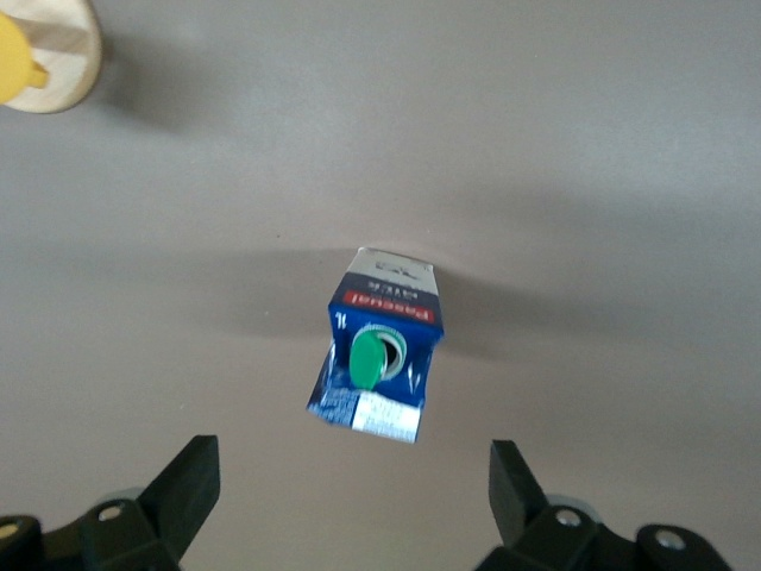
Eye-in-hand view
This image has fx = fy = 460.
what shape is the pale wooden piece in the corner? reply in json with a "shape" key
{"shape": "round, like a disc"}

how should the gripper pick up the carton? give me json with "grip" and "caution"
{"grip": "close the jaws gently on the two opposite sides of the body", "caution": "don't squeeze hard or tip it, it could crush or spill"}

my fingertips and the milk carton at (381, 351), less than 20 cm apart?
Yes.

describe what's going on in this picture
a mostly blue carton sits by itself near the middle of a plain grey surface, with two black gripper fingers poking in from the bottom. up in the top left corner there's part of a pale wooden disc with something yellow on it.

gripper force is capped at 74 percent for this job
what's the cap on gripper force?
74 percent

